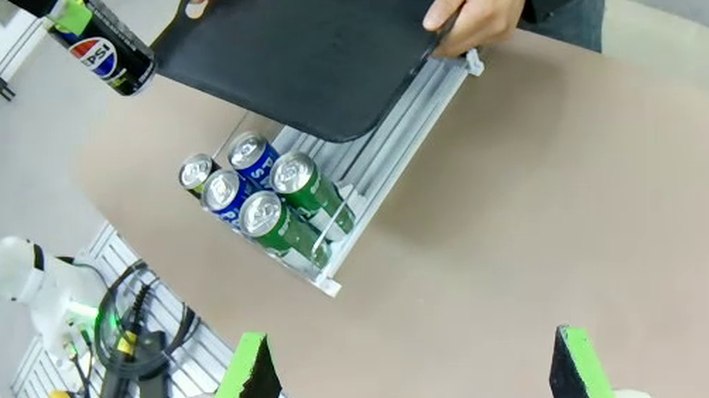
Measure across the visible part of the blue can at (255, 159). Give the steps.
Physical size ≈ 4.6 cm
Endpoints: (244, 176), (267, 142)
Apparent size = sqrt((267 - 244)^2 + (176 - 142)^2) = 41 px
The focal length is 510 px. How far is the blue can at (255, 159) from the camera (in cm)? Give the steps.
Distance from the camera = focal length * physical size / apparent size = 510 * 4.6 / 41 = 57.2 cm
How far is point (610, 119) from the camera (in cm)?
62.4
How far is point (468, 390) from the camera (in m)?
0.513
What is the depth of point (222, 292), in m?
0.647
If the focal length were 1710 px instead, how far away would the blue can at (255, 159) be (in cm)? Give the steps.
Distance from the camera = focal length * physical size / apparent size = 1710 * 4.6 / 41 = 191.9 cm
